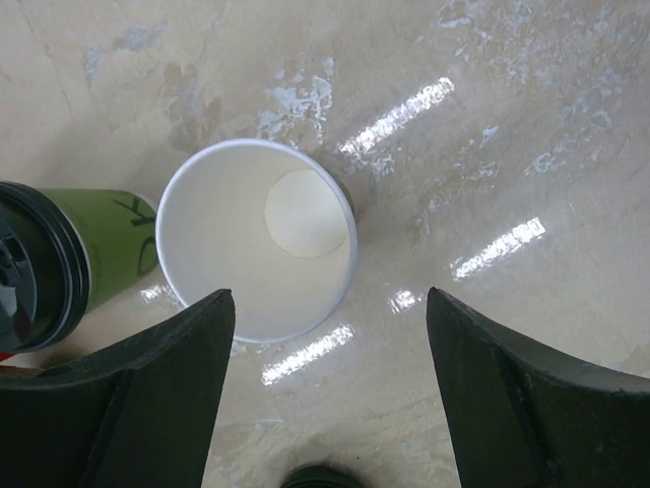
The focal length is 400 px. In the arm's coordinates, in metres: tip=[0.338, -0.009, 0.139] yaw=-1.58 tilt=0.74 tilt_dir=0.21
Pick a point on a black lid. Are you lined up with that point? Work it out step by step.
Black lid: at (44, 266)
Where the gripper would land if lowered straight down: (338, 286)
Error right in the picture ≈ -0.133 m
Error up in the picture ≈ 0.006 m
Picture right, in the arm's axes = (cos(yaw), sin(yaw)) = (cos(-1.58), sin(-1.58)) = (-0.009, -1.000)
Picture up, in the arm's axes = (-sin(yaw), cos(yaw)) = (1.000, -0.009)
Move = error right × picture right + error up × picture up = -0.133 × (-0.009, -1.000) + 0.006 × (1.000, -0.009) = (0.007, 0.133) m
New position = tip + move = (0.338, -0.009) + (0.007, 0.133) = (0.345, 0.124) m
Distance to move = √(0.007² + 0.133²) = 0.133 m
Lined up (within 0.02 m)? 0.133 ≥ 0.02, so no
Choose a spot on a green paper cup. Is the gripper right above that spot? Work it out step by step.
Green paper cup: at (75, 246)
Where the gripper would land if lowered straight down: (338, 286)
Error right in the picture ≈ -0.128 m
Error up in the picture ≈ 0.014 m
Picture right, in the arm's axes = (cos(yaw), sin(yaw)) = (cos(-1.58), sin(-1.58)) = (-0.009, -1.000)
Picture up, in the arm's axes = (-sin(yaw), cos(yaw)) = (1.000, -0.009)
Move = error right × picture right + error up × picture up = -0.128 × (-0.009, -1.000) + 0.014 × (1.000, -0.009) = (0.015, 0.128) m
New position = tip + move = (0.338, -0.009) + (0.015, 0.128) = (0.353, 0.119) m
Distance to move = √(0.015² + 0.128²) = 0.129 m
Lined up (within 0.02 m)? 0.129 ≥ 0.02, so no
